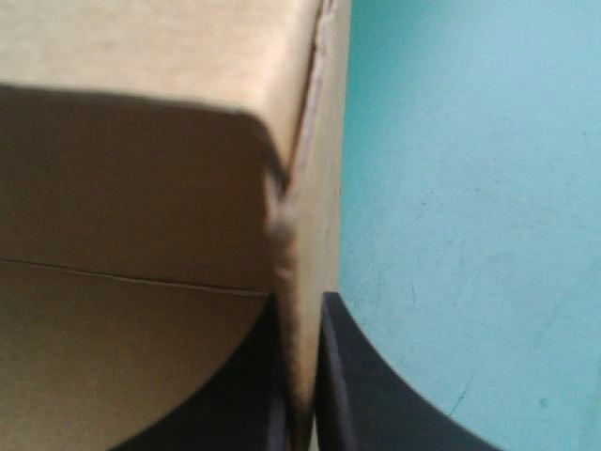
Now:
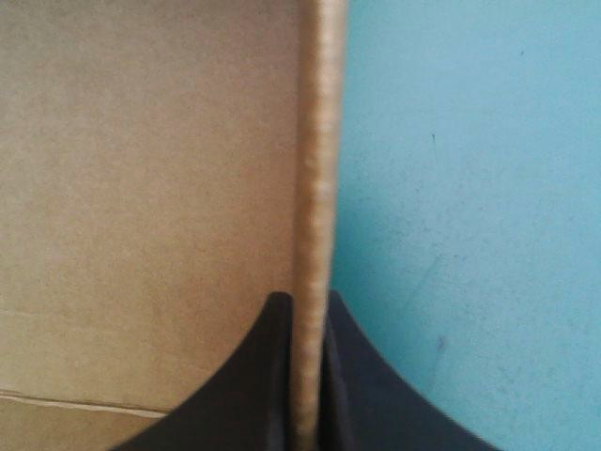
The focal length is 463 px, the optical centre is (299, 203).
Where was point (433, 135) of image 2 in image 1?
[579, 130]
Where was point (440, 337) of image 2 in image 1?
[599, 356]
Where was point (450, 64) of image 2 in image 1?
[595, 69]
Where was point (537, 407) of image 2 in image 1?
out of view
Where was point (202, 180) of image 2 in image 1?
out of view
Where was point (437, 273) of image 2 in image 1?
[590, 276]
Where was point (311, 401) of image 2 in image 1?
moved
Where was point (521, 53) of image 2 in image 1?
out of view
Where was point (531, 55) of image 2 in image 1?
out of view
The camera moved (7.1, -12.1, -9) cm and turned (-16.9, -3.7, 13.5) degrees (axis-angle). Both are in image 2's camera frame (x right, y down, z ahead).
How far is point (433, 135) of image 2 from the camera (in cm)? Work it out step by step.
In image 1: (579, 130)
Lens distortion: small
With the camera's turn undone = (579, 130) rotated by (16.9, 3.7, -13.5) degrees = (613, -110)
Disparity in y = -110 - 135 = -245 px
Pixels from centre = -110 - 203 = -313 px
Depth = (focal length · move down - pixels from centre · move ahead) / disparity = (463 · (-12.1) - (-313) · (-9)) / (-245) = (-5602.3 - 2817) / (-245) = -8419.3 / (-245) = 34.4 cm
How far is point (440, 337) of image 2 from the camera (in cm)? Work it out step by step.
In image 1: (599, 356)
Lens distortion: small
With the camera's turn undone = (599, 356) rotated by (16.9, 3.7, -13.5) degrees = (645, 141)
Disparity in x = 645 - 440 = 205 px
Pixels from centre = 645 - 299 = 346 px
Depth = (focal length · move right - pixels from centre · move ahead) / disparity = (463 · 7.1 - 346 · (-9)) / 205 = (3287.3 - (-3114)) / 205 = 6401.3 / 205 = 31.2 cm
